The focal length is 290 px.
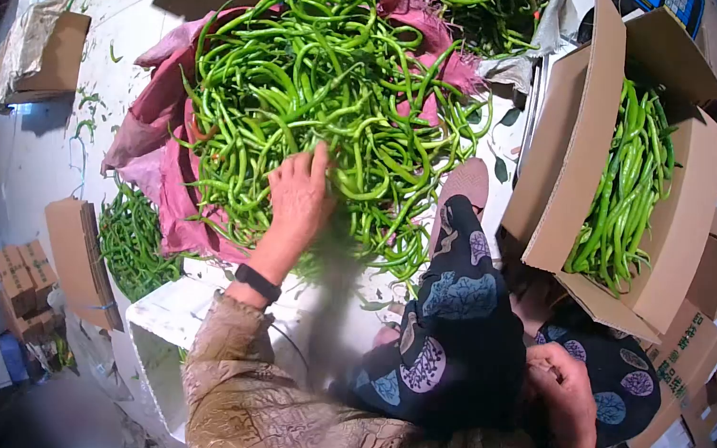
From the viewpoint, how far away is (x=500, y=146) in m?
0.559

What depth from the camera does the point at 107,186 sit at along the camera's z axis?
743mm

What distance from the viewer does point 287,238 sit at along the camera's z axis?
373 mm

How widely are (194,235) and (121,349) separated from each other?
39.34 inches

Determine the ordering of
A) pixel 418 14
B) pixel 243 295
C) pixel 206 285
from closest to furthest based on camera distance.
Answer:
1. pixel 243 295
2. pixel 418 14
3. pixel 206 285

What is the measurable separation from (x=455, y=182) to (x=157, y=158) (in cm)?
73.7

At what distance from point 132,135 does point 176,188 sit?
18.9cm

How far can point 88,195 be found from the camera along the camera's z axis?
2.582 ft

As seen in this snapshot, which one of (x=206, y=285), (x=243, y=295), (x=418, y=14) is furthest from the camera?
(x=206, y=285)

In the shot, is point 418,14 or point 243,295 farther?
point 418,14

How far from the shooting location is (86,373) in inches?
46.74

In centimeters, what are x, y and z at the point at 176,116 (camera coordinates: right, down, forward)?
(-46.2, -28.0, 60.8)

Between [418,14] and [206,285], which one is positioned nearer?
[418,14]

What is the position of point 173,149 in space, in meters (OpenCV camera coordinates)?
(-0.466, -0.192, 0.614)

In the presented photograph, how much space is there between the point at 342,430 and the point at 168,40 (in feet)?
2.406

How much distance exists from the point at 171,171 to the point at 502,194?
0.791 meters

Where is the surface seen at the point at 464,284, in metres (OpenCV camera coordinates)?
(0.101, 0.056, 0.260)

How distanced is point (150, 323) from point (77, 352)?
1.738m

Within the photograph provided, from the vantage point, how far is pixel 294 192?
0.400 m

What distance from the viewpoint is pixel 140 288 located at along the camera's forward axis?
75.5cm

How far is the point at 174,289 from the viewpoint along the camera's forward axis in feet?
2.197

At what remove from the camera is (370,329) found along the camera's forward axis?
66.2 cm
